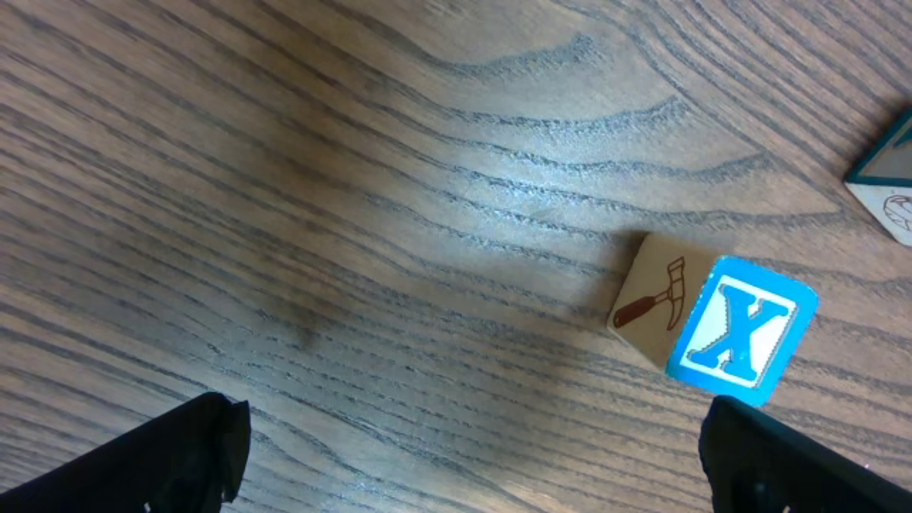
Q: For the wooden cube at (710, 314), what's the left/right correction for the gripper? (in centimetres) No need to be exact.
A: 6 to the right
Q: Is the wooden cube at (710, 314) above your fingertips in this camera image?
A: yes
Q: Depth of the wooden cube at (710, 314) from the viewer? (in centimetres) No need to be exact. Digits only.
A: 10
